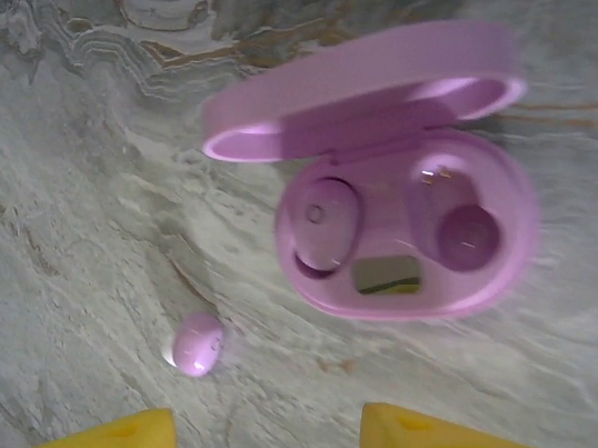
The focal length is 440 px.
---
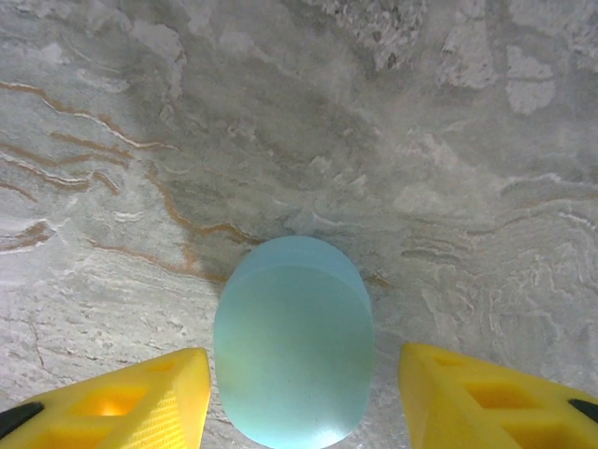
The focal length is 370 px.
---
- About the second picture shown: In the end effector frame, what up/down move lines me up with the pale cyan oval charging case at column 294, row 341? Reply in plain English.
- 1.4 cm up.
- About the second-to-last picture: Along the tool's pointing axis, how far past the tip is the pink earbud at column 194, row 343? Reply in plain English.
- 4.6 cm ahead.
